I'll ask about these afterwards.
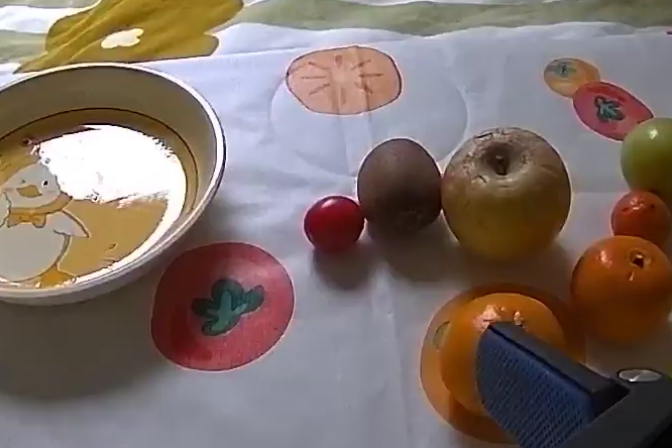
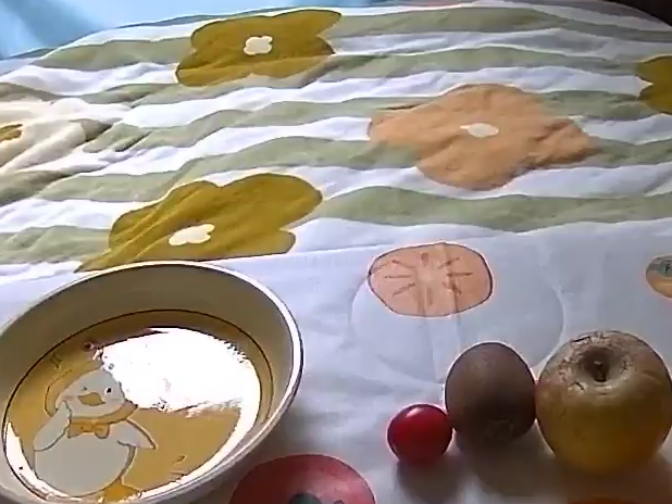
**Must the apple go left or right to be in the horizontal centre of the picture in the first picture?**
left

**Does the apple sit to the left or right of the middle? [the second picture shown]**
right

